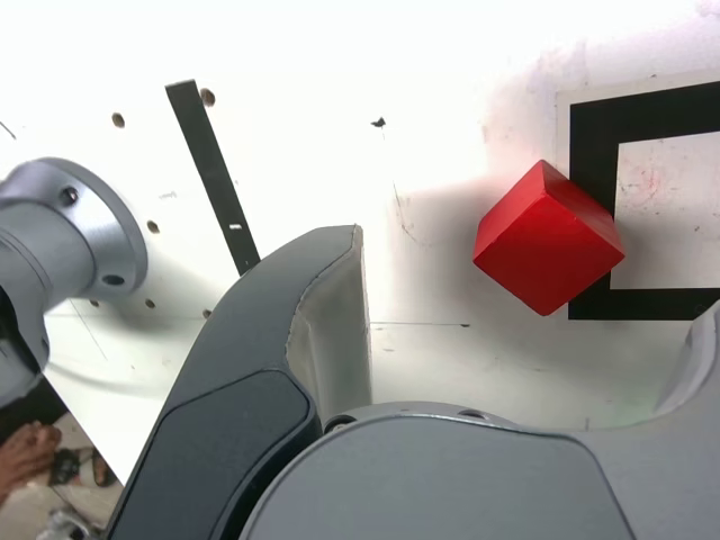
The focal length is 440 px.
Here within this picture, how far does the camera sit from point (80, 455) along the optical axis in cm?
126.5

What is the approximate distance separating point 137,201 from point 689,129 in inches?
11.28

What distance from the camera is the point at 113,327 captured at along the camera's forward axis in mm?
353

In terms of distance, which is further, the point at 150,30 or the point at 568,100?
the point at 150,30

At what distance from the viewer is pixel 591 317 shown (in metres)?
0.219

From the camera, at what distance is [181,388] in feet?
0.245

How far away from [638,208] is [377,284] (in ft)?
0.428

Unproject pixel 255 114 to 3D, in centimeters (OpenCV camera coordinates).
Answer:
(-5.0, -7.8, 21.9)

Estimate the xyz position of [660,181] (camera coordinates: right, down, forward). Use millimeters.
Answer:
(125, -37, 179)

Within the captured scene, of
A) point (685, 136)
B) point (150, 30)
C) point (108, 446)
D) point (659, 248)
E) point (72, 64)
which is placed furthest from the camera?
point (108, 446)

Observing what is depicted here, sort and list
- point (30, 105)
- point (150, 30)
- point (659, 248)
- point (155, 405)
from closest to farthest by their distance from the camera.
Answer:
point (659, 248) < point (150, 30) < point (30, 105) < point (155, 405)

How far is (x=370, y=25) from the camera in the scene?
183 mm

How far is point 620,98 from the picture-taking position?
0.169 meters

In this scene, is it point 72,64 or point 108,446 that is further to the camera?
point 108,446

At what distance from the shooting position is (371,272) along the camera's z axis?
9.71 inches

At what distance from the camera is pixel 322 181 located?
227mm

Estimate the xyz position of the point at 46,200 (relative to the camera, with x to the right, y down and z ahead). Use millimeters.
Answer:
(-190, -43, 267)

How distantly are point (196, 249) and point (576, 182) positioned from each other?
0.218 metres

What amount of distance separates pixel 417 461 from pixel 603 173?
6.83 inches

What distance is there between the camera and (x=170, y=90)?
0.227 m

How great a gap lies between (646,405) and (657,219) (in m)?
0.110

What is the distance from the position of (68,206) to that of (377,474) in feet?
0.940

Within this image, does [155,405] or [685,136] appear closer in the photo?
[685,136]
